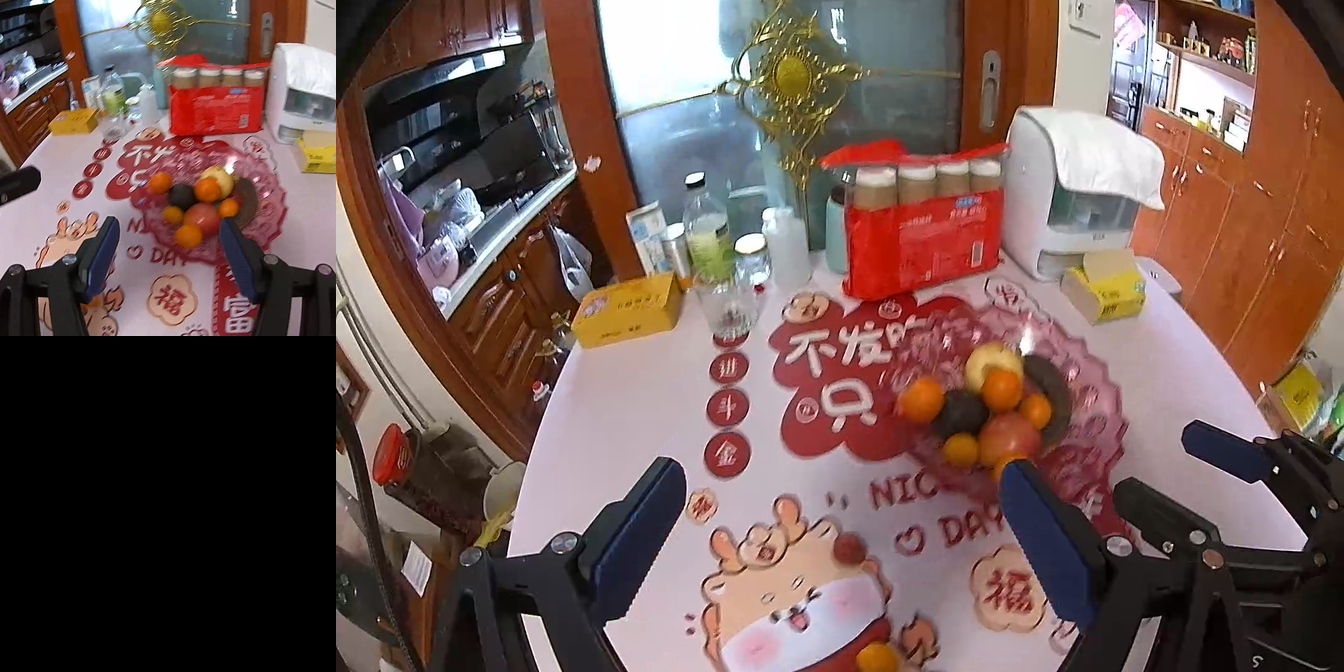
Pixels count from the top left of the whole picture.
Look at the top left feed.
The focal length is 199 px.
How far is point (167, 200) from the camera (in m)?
0.377
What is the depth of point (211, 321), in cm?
24.2
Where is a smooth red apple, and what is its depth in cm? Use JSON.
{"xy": [201, 218], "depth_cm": 32.1}
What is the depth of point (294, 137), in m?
0.504
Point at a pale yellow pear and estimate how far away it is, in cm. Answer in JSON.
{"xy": [222, 178], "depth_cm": 37.7}
